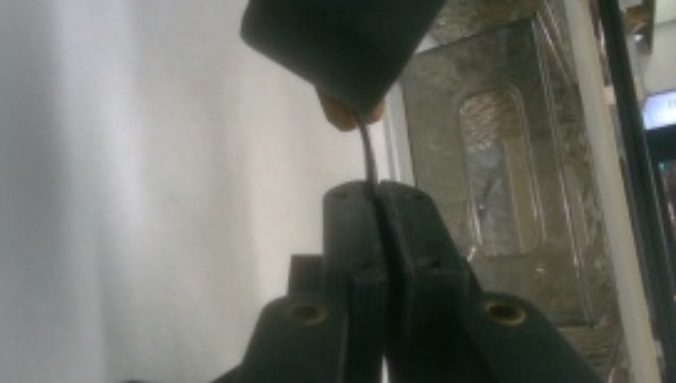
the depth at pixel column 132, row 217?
4.9 in
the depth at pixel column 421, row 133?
11.3 in
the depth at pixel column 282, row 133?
7.4 in
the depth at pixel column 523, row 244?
10.1 in
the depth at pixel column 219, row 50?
6.5 in
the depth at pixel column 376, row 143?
10.3 in
